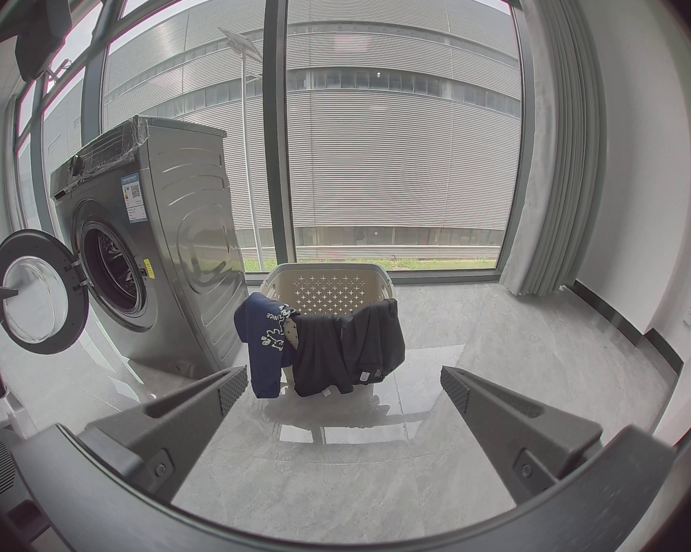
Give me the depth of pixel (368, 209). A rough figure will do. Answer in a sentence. The range from the camera to pixel (368, 209) is 115 centimeters.
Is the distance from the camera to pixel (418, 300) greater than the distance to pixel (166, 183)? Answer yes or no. Yes
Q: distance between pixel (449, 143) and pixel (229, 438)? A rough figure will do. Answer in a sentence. The Euclidean distance from pixel (449, 143) to pixel (229, 438) measures 162 centimeters.
